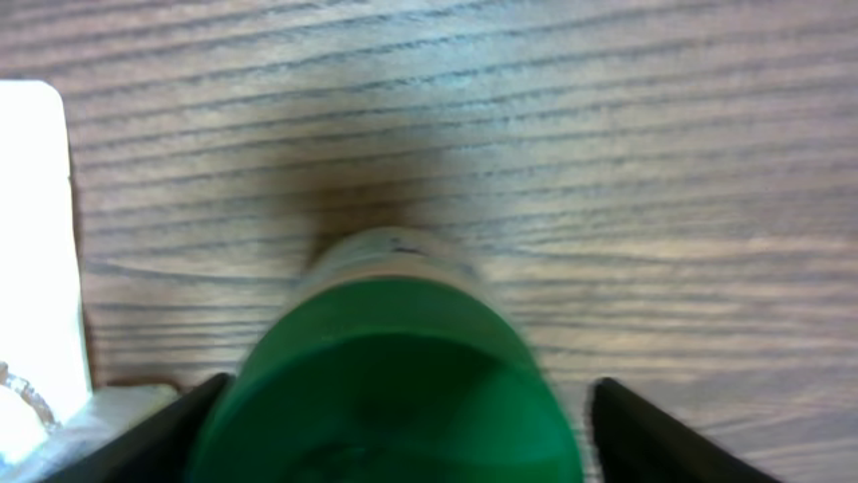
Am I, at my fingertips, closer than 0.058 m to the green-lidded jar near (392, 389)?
Yes.
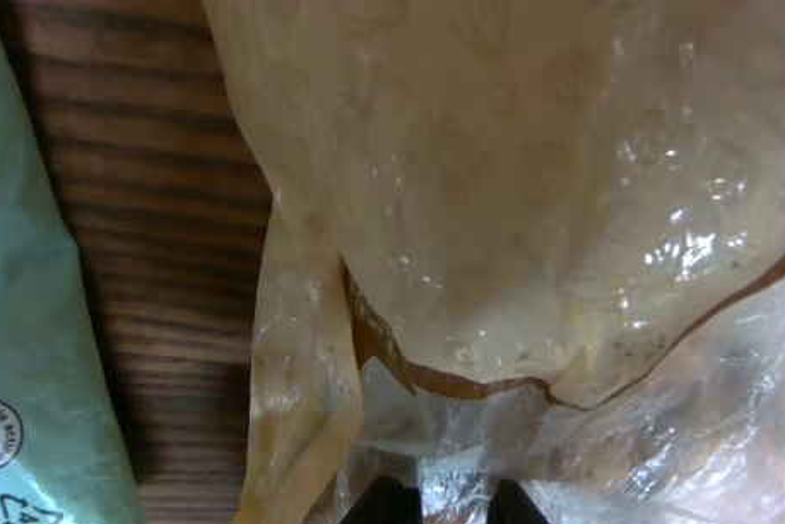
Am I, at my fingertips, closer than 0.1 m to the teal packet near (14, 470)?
Yes.
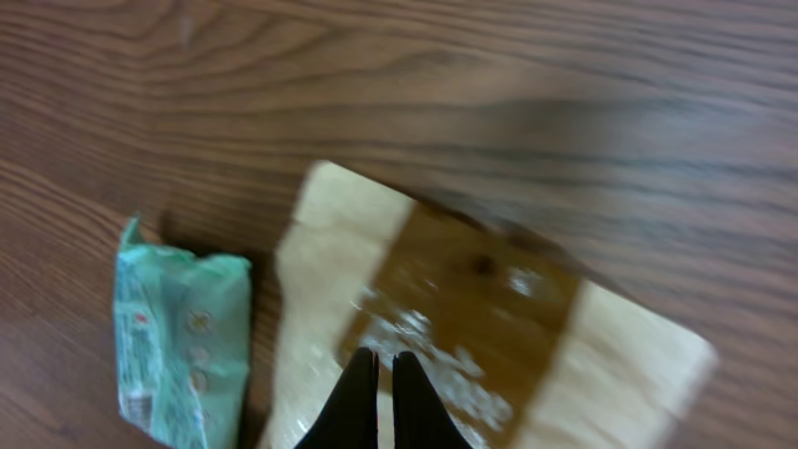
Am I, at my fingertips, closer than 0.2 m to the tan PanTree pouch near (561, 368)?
Yes.
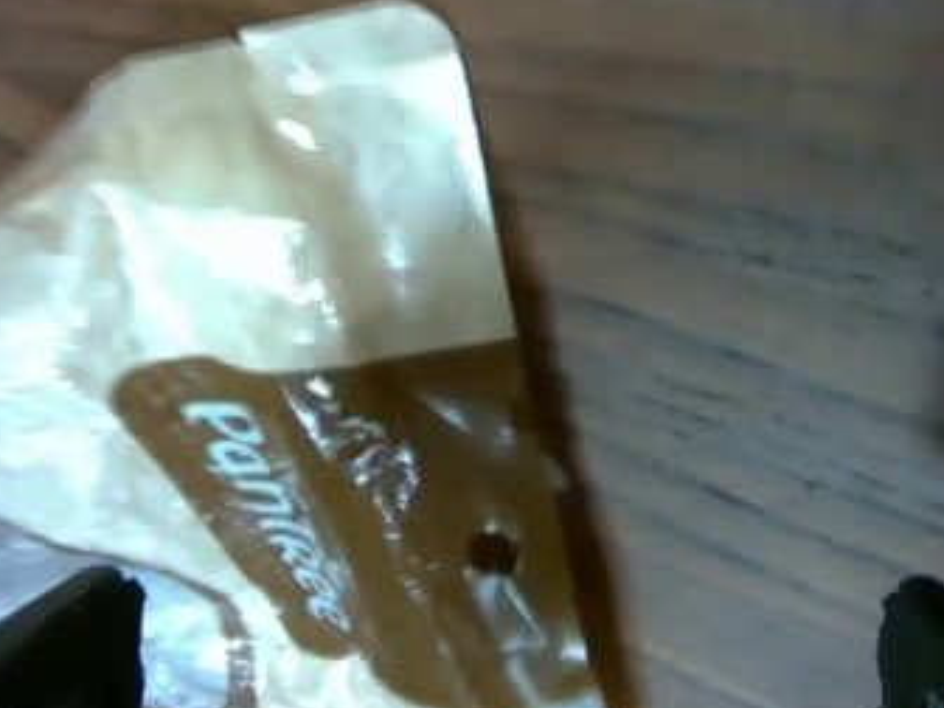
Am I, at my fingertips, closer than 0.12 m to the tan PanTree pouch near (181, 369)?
Yes.
